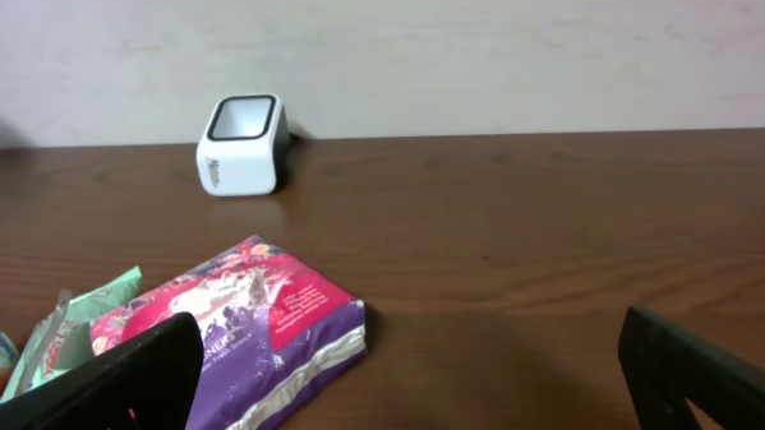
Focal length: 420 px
Sideways, where's the teal packet at (88, 309) compared to the fingertips?
Answer: left 22.1 cm
Sideways, where's the pouch at (256, 322) compared to the fingertips?
Answer: left 8.5 cm
Please report the distance between the lens and the pouch at (256, 322).
Answer: 23.5 cm
